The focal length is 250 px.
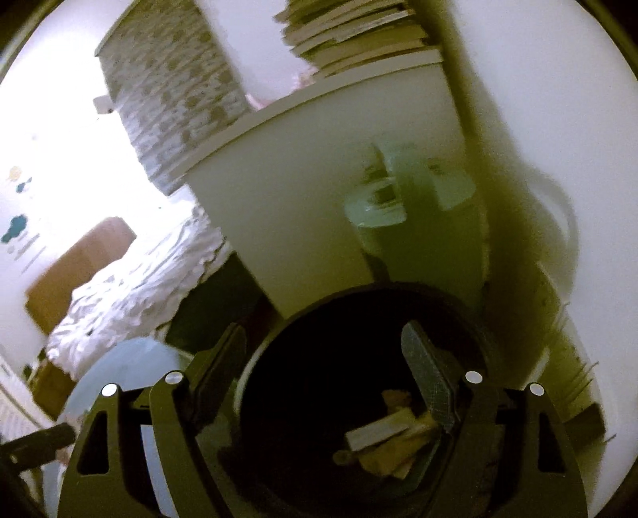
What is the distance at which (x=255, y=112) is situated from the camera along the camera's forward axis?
1.181 feet

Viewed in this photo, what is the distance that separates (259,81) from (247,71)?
12.6cm

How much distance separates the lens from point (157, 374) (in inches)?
8.56

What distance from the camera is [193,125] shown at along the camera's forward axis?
1.46m

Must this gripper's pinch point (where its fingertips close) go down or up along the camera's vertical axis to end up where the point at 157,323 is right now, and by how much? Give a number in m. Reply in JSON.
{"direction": "down", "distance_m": 0.136}

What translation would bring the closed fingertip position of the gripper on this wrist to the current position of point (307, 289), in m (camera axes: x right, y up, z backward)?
(-0.035, -0.019, -0.478)

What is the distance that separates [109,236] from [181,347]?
93.28 inches

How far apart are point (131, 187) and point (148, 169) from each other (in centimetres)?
40.0

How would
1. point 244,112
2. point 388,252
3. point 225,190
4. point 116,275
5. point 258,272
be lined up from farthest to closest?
1. point 116,275
2. point 244,112
3. point 258,272
4. point 225,190
5. point 388,252

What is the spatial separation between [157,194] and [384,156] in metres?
2.40

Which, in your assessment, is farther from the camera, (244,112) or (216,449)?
(244,112)

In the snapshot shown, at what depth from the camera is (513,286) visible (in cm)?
32.5

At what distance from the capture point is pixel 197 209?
1336mm

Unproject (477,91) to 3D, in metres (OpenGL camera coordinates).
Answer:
(0.229, 0.255, -0.236)

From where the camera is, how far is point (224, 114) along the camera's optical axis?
1.40 m

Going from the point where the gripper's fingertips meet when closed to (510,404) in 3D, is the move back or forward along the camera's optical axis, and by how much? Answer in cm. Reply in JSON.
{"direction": "back", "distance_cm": 7.3}

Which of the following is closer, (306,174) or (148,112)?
(306,174)

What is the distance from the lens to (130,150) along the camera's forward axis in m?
1.62

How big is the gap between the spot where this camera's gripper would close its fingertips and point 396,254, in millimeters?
152

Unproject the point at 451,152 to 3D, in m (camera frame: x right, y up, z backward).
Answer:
(0.223, 0.196, -0.348)

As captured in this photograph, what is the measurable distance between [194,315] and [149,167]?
6.055 feet

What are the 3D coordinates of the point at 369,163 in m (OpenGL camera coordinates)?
(0.083, 0.174, -0.390)

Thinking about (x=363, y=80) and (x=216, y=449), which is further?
(x=363, y=80)

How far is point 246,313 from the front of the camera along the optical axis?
893 mm

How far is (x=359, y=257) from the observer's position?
0.52 meters

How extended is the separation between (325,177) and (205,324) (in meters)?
0.60

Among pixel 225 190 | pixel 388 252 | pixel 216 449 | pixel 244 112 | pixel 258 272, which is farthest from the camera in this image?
pixel 244 112
